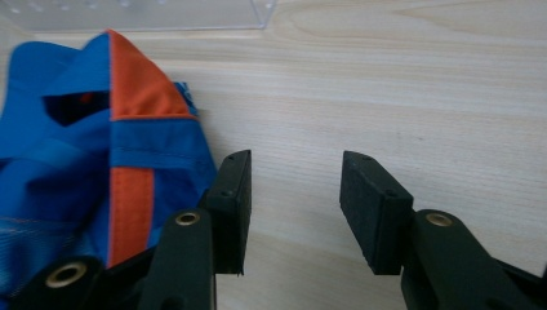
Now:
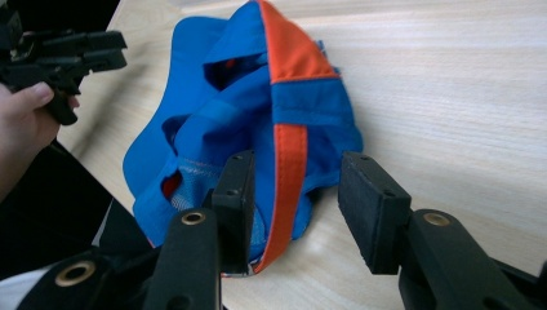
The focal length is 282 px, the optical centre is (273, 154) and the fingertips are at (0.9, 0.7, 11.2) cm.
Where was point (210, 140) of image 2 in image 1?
[39, 188]
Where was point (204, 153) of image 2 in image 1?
[28, 205]
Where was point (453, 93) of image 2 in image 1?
[304, 138]
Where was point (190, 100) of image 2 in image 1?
[26, 140]
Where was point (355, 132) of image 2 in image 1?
[211, 175]
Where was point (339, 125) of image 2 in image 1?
[192, 169]
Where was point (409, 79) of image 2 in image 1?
[267, 124]
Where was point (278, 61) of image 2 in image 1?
[122, 97]
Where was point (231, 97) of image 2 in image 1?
[73, 136]
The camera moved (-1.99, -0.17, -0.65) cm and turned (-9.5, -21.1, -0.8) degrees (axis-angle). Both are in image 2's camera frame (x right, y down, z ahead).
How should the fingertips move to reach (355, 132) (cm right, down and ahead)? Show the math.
Match in image 1: (211, 175)
Lens distortion: small
Corrected for the turn = (211, 175) rotated by (9.5, 21.1, 0.8) degrees = (316, 127)
Parallax in x = 316 - 355 = -39 px
Pixels from centre = 316 - 273 = 43 px
Depth = (focal length * move right - pixels from centre * move ahead) / parallax = (282 * (-1.99) - 43 * (-0.65)) / (-39) = (-561.18 - (-27.95)) / (-39) = -533.23 / (-39) = 13.7 cm
Right of the camera = (x - centre x) * depth / focal length = (355 - 273) * 13.7 / 282 = 4.0 cm
Down from the camera = (y - centre y) * depth / focal length = (132 - 154) * 13.7 / 282 = -1.1 cm
From the fingertips = (right, down, depth) - fingertips = (4.0, -1.1, 13.7) - (0.9, 0.7, 11.2) = (3.1, -1.8, 2.5) cm
Between the fingers? no
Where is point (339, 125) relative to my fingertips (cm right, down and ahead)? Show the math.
Match in image 1: (192, 169)
Lens distortion: small
Corrected for the turn = (192, 169) rotated by (9.5, 21.1, 0.8) degrees = (298, 121)
Parallax in x = 298 - 339 = -41 px
Pixels from centre = 298 - 273 = 25 px
Depth = (focal length * move right - pixels from centre * move ahead) / parallax = (282 * (-1.99) - 25 * (-0.65)) / (-41) = (-561.18 - (-16.25)) / (-41) = -544.93 / (-41) = 13.3 cm
Right of the camera = (x - centre x) * depth / focal length = (339 - 273) * 13.3 / 282 = 3.1 cm
Down from the camera = (y - centre y) * depth / focal length = (125 - 154) * 13.3 / 282 = -1.4 cm
From the fingertips = (right, down, depth) - fingertips = (3.1, -1.4, 13.3) - (0.9, 0.7, 11.2) = (2.2, -2.1, 2.1) cm
Between the fingers? no
